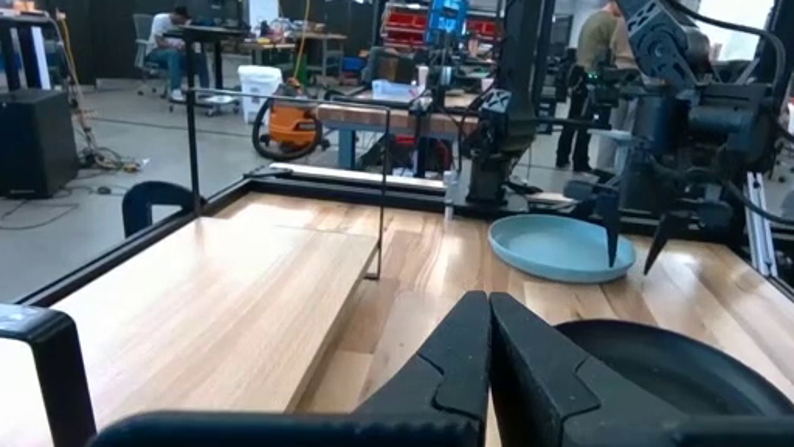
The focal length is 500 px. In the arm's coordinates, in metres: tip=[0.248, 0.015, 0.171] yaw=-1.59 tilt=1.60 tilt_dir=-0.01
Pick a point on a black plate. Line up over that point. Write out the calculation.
Black plate: pixel (676, 381)
Going straight down, the gripper lands: below the image
Error right in the image ≈ 0.189 m
Error up in the image ≈ 0.251 m
Image right, in the arm's axes = (cos(yaw), sin(yaw)) = (cos(-1.59), sin(-1.59)) = (-0.019, -1.000)
Image up, in the arm's axes = (-sin(yaw), cos(yaw)) = (1.000, -0.019)
Move = error right × image right + error up × image up = 0.189 × (-0.019, -1.000) + 0.251 × (1.000, -0.019) = (0.247, -0.194) m
Goal = tip + move = (0.248, 0.015) + (0.247, -0.194) = (0.495, -0.179) m
Distance to move = √(0.247² + (-0.194)²) = 0.314 m
Lined up already (within 0.02 m)? 0.314 ≥ 0.02, so no
